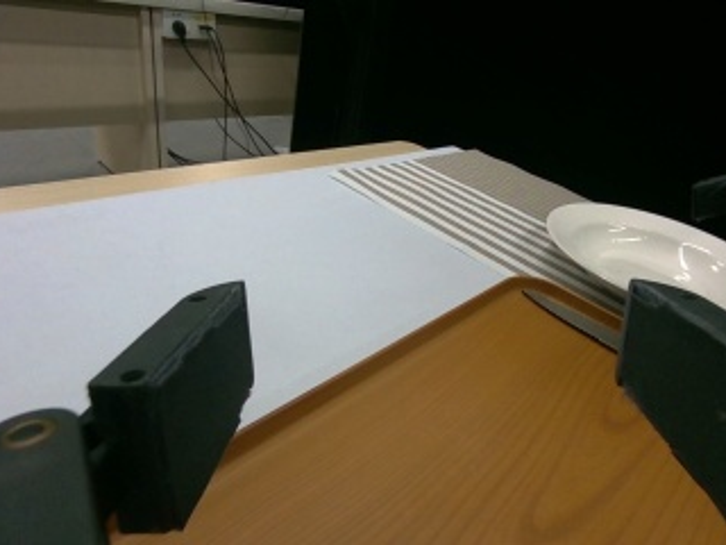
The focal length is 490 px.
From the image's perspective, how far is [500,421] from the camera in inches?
10.74

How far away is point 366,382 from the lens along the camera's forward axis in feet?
0.933

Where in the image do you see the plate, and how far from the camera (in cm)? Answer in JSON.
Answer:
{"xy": [668, 255], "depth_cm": 47.0}

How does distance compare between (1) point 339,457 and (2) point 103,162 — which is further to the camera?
(2) point 103,162

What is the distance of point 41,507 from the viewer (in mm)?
50

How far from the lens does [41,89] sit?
1.331 m

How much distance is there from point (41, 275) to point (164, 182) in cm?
18.2

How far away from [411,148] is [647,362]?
0.688 metres

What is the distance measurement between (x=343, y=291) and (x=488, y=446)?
16.0cm

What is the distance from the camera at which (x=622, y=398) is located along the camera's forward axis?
304mm

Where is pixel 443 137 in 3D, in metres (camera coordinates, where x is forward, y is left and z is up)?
(1.101, -0.184, 0.306)

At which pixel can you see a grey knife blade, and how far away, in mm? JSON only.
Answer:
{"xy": [577, 319], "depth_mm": 373}

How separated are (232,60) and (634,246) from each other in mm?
1483

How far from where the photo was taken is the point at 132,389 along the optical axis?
6.4 cm

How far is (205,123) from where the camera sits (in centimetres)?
180.6

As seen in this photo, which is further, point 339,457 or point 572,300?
point 572,300

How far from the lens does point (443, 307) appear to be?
370 millimetres

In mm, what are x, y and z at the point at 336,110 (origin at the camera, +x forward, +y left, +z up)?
(1299, 66, 428)
